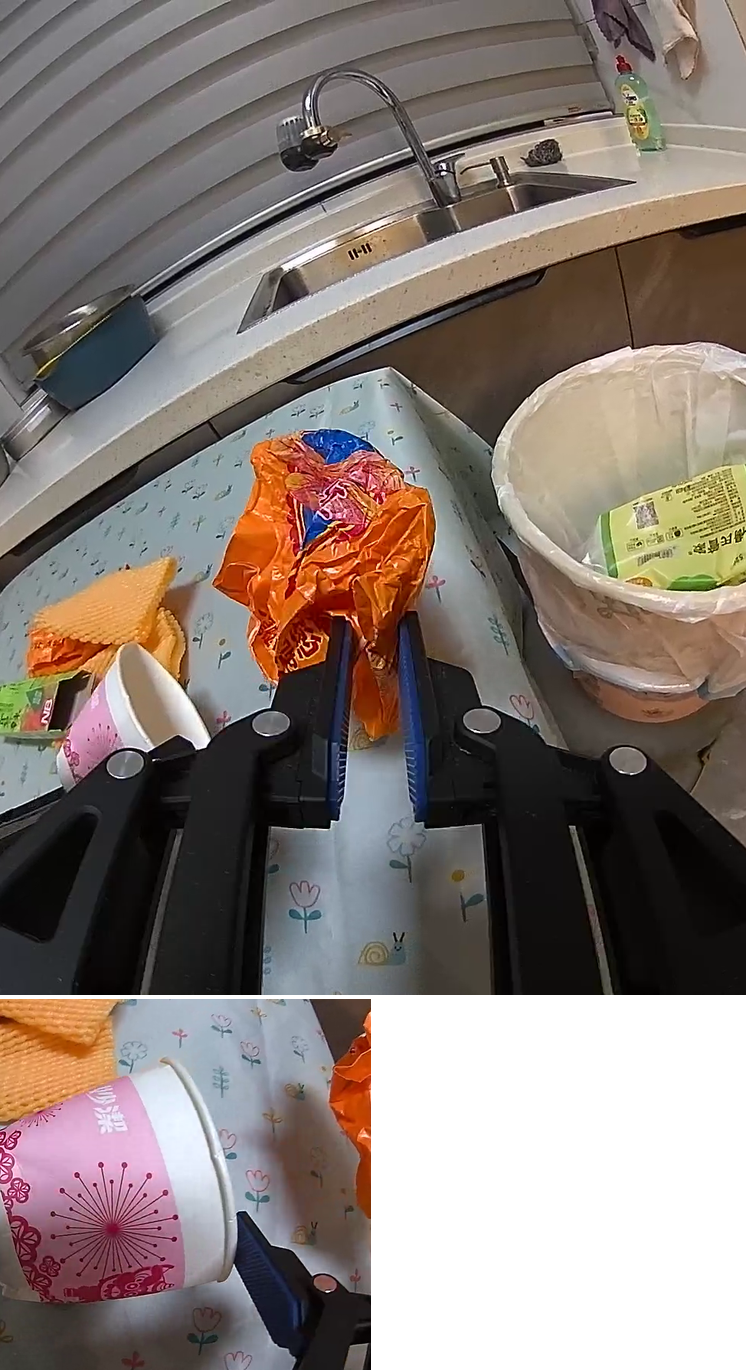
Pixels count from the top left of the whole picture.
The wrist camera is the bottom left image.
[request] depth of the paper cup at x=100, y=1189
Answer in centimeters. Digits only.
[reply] 9.6
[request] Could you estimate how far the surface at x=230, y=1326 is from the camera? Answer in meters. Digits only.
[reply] 0.159
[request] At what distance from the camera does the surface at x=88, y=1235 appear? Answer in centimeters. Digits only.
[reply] 9.8
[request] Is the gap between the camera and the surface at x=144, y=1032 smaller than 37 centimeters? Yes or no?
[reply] Yes
